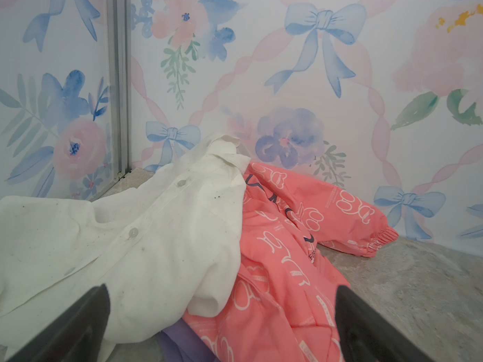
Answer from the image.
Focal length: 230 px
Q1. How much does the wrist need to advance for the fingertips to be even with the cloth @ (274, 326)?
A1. 0.055 metres

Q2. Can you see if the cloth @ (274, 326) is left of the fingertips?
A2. no

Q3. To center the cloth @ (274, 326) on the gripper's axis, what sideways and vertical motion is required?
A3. 0.047 metres to the right; 0.113 metres down

